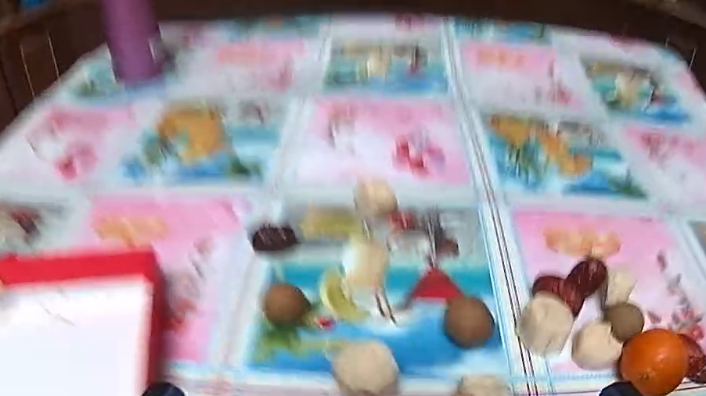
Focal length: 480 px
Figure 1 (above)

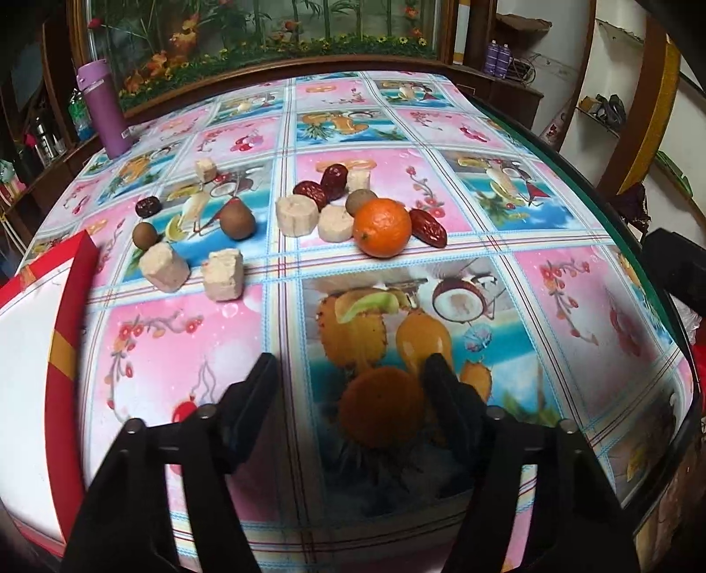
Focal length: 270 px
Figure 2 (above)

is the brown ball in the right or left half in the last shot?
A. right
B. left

B

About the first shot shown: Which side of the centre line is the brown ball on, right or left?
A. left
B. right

B

